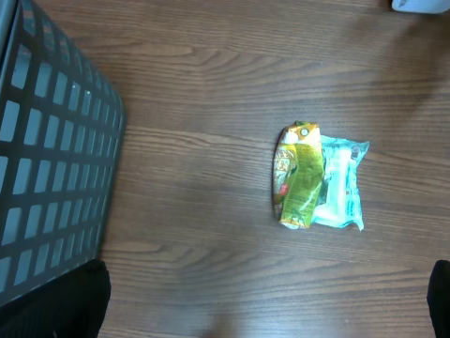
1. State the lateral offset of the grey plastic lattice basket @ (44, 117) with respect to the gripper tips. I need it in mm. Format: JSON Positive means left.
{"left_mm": 167}
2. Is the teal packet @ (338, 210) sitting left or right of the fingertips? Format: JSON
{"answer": "right"}
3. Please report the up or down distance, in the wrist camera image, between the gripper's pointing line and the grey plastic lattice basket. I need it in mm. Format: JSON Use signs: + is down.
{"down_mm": -6}
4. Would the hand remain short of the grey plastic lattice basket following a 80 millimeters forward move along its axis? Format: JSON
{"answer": true}
